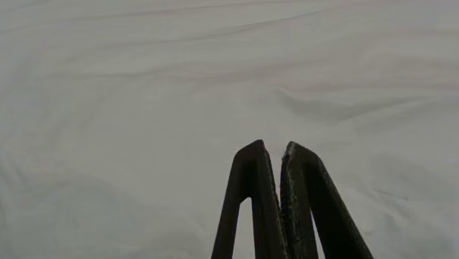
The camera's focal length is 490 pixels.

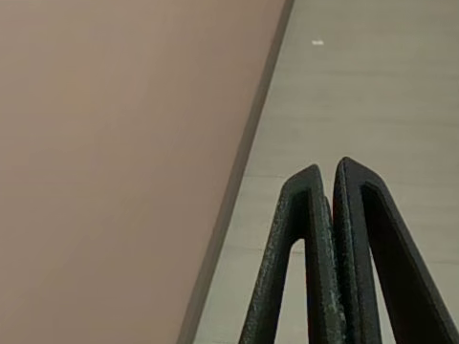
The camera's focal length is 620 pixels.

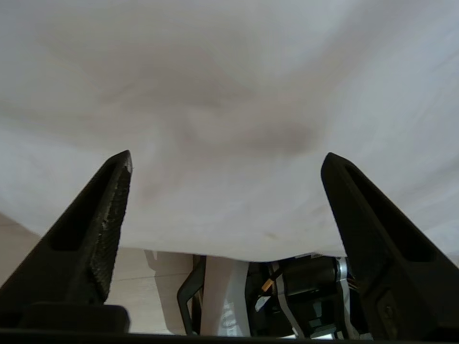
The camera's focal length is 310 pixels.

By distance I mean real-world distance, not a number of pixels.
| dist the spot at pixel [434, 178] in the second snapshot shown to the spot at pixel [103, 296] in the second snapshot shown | 30.5 in |
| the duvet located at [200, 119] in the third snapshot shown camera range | 4.8 in |
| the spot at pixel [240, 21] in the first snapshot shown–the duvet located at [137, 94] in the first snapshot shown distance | 5.3 in |
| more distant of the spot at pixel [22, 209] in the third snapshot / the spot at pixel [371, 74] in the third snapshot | The spot at pixel [22, 209] in the third snapshot |
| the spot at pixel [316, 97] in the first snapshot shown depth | 14.4 in |
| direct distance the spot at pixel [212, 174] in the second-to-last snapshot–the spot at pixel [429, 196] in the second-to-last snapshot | 17.0 in |
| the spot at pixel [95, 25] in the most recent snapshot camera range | 4.0 in |
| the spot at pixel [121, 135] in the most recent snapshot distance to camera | 4.9 in |
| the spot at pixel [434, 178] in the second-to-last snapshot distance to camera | 47.8 in |
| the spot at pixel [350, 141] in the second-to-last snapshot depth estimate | 52.2 in |
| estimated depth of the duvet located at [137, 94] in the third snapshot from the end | 14.9 in |
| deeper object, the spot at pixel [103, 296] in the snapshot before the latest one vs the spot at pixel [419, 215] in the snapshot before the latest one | The spot at pixel [419, 215] in the snapshot before the latest one |
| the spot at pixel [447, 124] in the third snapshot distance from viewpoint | 5.6 in |
